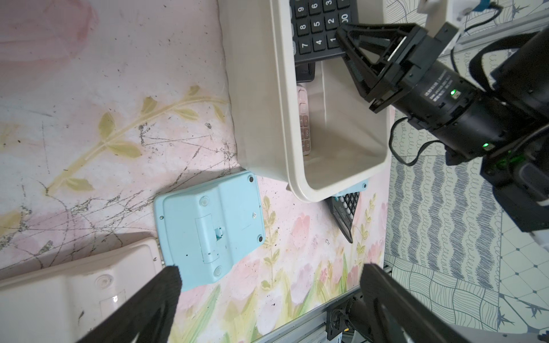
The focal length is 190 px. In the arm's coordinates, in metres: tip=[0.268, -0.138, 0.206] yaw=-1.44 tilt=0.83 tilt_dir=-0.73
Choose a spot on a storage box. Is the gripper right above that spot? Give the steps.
Storage box: at (349, 154)
Where the gripper would land: (179, 217)
Gap right in the picture ≈ 0.250 m
Gap up in the picture ≈ 0.078 m
Picture right, in the arm's axes = (cos(yaw), sin(yaw)) = (cos(-1.44), sin(-1.44)) = (0.130, -0.991)
Picture up, in the arm's axes = (-sin(yaw), cos(yaw)) = (0.991, 0.130)
Move = gap right × picture right + gap up × picture up = 0.250 × (0.130, -0.991) + 0.078 × (0.991, 0.130) = (0.110, -0.238) m
Goal = tip + move = (0.268, -0.138) + (0.110, -0.238) = (0.378, -0.376) m
Length of the move = √(0.110² + (-0.238)²) = 0.262 m
Lined up (within 0.02 m)? 0.262 ≥ 0.02, so no
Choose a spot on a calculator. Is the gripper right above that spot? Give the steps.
Calculator: at (317, 16)
Where the gripper would land: (179, 217)
Gap right in the picture ≈ 0.132 m
Gap up in the picture ≈ 0.230 m
Picture right, in the arm's axes = (cos(yaw), sin(yaw)) = (cos(-1.44), sin(-1.44)) = (0.130, -0.991)
Picture up, in the arm's axes = (-sin(yaw), cos(yaw)) = (0.991, 0.130)
Move = gap right × picture right + gap up × picture up = 0.132 × (0.130, -0.991) + 0.230 × (0.991, 0.130) = (0.245, -0.101) m
Goal = tip + move = (0.268, -0.138) + (0.245, -0.101) = (0.513, -0.239) m
Length of the move = √(0.245² + (-0.101)²) = 0.265 m
Lined up (within 0.02 m)? 0.265 ≥ 0.02, so no
